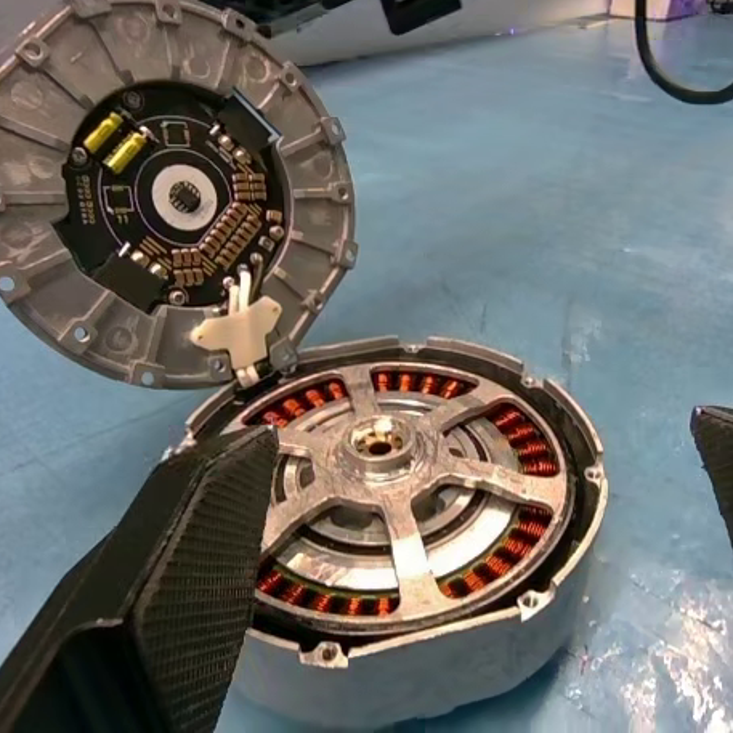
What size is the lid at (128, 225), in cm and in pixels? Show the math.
Physical size ≈ 8.8 cm
Edges: (28, 326), (290, 64)
Apparent size = sqrt((290 - 28)^2 + (326 - 64)^2) = 371 px
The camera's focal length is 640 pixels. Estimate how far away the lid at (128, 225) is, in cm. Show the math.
Distance = focal length * physical size / apparent size = 640 * 8.8 / 371 = 15.2 cm
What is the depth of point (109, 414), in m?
0.200
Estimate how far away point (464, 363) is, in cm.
17.0
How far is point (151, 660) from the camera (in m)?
0.063
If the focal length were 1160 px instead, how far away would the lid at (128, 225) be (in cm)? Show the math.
Distance = focal length * physical size / apparent size = 1160 * 8.8 / 371 = 27.5 cm
